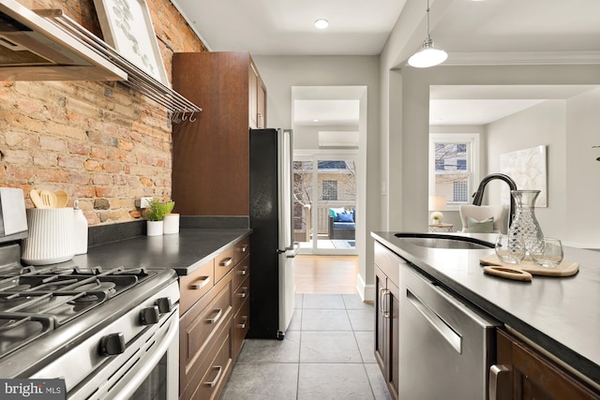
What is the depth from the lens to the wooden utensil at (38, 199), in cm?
127.4
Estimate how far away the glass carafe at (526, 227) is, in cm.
106.2
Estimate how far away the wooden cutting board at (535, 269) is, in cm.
96.2
